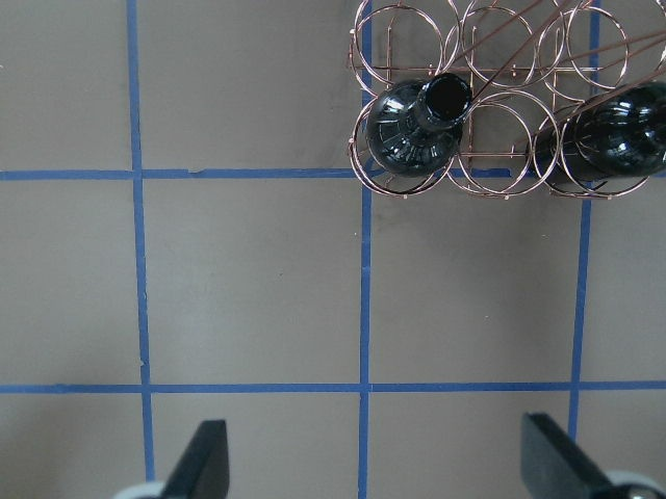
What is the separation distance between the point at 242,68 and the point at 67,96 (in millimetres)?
187

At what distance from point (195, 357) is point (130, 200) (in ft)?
0.609

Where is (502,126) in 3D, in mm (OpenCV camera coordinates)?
(172, -127, 509)

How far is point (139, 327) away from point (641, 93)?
20.40 inches

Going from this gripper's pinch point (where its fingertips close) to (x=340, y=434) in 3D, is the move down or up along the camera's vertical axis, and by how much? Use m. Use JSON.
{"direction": "down", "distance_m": 0.155}

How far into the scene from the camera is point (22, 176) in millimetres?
512

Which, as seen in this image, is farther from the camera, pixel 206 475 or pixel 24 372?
pixel 24 372

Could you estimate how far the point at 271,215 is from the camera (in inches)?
20.41

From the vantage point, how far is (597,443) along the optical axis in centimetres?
55.2

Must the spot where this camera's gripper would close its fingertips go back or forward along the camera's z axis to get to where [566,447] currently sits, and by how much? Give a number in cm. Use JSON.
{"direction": "back", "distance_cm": 3.8}

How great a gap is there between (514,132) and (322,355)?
319 millimetres

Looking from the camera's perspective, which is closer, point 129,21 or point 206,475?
point 206,475

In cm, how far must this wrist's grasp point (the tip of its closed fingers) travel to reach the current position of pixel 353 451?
42.9

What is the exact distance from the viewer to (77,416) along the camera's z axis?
54.4cm

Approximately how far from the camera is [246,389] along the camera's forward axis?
0.541 m

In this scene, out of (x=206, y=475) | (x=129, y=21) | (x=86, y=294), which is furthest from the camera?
(x=86, y=294)

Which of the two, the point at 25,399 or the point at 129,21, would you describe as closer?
the point at 129,21

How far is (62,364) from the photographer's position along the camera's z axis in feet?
1.759

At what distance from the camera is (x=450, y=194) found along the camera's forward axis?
1.696ft

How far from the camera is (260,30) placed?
0.496 meters

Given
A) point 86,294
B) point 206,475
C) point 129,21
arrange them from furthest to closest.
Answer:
point 86,294 > point 129,21 > point 206,475

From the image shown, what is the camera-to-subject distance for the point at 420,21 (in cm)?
49.6

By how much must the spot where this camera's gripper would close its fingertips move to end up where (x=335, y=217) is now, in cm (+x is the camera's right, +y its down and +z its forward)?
(-1.5, -9.1, 36.0)

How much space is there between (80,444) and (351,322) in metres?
0.341

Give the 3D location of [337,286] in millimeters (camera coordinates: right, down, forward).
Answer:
(-2, 44, 528)

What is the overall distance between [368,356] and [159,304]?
238mm

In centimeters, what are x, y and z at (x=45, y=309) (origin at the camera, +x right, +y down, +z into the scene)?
(-32.5, 7.0, 52.9)
